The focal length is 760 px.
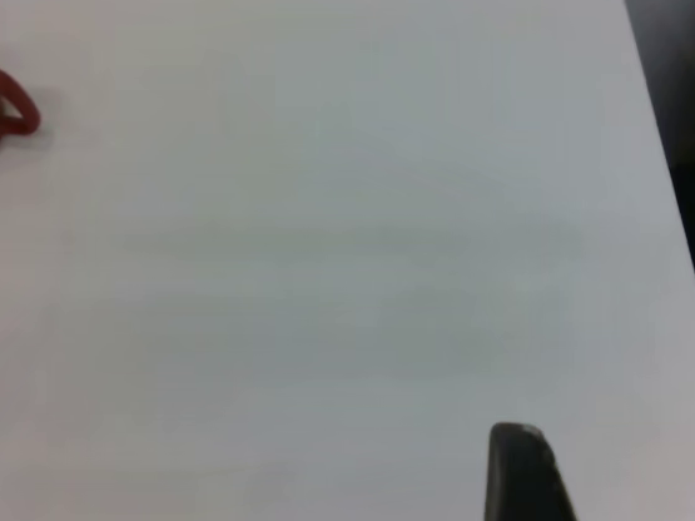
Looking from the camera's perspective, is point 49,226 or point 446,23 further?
point 446,23

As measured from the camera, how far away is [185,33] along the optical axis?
66.0 cm

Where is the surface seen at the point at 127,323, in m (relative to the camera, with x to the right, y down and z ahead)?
(-0.151, 0.043, 0.524)

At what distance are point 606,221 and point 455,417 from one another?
0.192 metres

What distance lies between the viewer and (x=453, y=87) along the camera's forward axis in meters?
0.627

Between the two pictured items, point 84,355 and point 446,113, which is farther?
point 446,113

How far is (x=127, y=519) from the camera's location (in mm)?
460

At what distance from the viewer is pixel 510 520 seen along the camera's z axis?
96 millimetres

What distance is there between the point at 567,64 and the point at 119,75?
37.1 centimetres

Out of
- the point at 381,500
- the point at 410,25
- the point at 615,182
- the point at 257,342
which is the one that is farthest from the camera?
the point at 410,25

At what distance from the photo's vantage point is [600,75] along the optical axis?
0.631 meters

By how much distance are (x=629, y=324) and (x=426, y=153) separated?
7.73 inches

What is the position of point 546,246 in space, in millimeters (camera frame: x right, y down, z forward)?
(144, -10, 552)

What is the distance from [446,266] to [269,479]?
0.629ft

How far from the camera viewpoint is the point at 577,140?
59.9 cm

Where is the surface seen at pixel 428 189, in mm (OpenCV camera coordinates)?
(62, -54, 577)

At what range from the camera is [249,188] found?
579mm

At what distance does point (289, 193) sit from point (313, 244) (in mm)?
49

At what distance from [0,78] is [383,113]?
0.930ft

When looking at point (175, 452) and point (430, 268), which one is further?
point (430, 268)

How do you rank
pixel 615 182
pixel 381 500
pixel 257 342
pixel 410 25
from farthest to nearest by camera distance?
pixel 410 25
pixel 615 182
pixel 257 342
pixel 381 500

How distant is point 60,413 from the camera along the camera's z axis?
0.493 m

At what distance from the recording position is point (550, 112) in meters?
0.613
